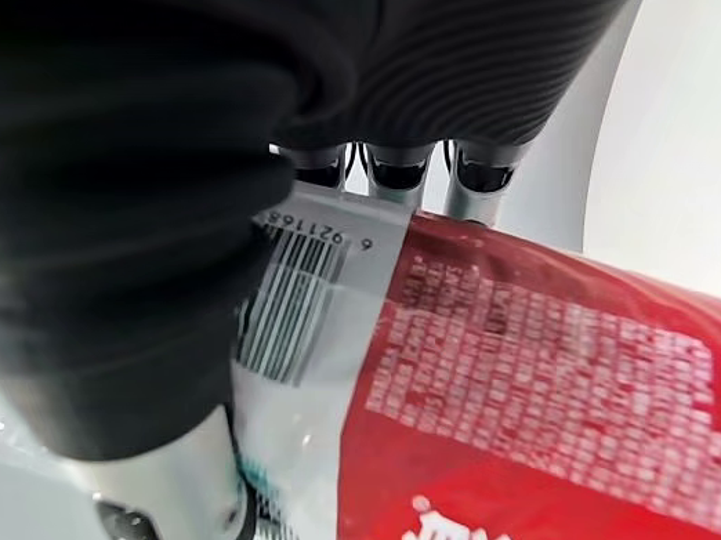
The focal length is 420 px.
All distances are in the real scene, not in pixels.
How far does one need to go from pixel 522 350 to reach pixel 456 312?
0.014 m

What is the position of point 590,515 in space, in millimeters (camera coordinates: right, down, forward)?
(40, 43, 71)

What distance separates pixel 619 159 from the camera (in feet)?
1.505

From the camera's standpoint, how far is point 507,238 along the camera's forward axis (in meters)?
0.095

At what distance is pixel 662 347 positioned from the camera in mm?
79

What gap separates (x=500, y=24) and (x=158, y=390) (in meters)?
0.067

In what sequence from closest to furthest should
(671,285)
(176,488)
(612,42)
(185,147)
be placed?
(185,147) → (176,488) → (671,285) → (612,42)

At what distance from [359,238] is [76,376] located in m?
0.055

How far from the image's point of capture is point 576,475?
0.236 feet

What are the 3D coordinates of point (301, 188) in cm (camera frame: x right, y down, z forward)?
(-1.4, -1.9, 9.8)

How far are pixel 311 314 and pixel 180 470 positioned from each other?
0.112ft

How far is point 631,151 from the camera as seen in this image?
0.438m

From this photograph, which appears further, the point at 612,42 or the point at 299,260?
the point at 612,42

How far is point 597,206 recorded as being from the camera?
504 millimetres

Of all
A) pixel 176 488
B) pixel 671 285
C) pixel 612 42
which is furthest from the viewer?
pixel 612 42

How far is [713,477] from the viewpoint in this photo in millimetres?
70

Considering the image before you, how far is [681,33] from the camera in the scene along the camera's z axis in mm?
362

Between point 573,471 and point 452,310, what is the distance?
1.40 inches

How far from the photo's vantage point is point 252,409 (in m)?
0.079

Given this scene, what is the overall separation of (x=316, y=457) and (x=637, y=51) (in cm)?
51.7

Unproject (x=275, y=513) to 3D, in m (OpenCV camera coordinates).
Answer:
(-0.017, 0.049, 0.082)

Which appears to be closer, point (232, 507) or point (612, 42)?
point (232, 507)

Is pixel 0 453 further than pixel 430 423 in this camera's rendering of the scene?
Yes
